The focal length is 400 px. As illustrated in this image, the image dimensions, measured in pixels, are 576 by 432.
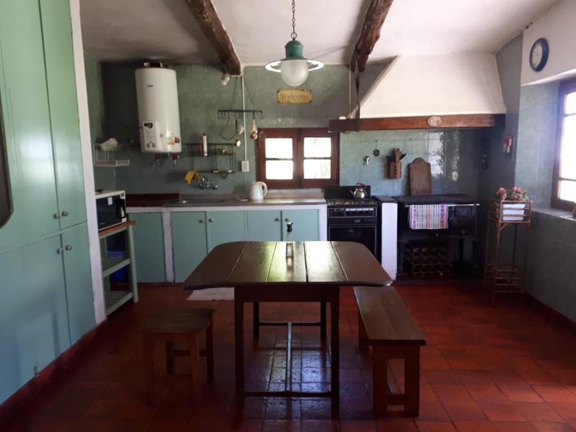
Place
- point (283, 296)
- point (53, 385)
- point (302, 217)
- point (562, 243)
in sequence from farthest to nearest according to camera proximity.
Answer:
point (302, 217)
point (562, 243)
point (53, 385)
point (283, 296)

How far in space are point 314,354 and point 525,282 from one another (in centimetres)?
240

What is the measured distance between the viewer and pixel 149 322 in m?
2.32

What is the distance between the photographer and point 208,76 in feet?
15.5

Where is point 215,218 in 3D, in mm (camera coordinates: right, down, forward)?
(-800, 28, 4426)

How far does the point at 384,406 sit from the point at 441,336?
1.17 metres

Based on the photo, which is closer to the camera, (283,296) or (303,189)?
(283,296)

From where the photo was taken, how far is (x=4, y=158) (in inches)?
87.2

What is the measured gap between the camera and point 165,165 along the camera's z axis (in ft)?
16.0

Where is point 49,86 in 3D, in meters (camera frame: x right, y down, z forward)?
(-1.53, -0.83, 2.59)

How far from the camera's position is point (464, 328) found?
10.7 feet

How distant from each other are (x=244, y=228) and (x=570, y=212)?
3.10 meters

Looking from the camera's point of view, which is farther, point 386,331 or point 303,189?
point 303,189

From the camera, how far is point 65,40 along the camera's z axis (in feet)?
9.19

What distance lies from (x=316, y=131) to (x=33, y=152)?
10.3 ft

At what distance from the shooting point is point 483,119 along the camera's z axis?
4102 mm

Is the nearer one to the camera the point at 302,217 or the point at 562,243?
the point at 562,243

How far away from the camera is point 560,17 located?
10.6 ft

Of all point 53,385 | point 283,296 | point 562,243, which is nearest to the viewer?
point 283,296

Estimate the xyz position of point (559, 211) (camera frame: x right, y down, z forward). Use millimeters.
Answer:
(2449, -38, 3635)

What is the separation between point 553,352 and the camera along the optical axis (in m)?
2.84

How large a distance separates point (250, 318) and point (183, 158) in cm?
229

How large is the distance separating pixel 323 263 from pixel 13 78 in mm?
2023
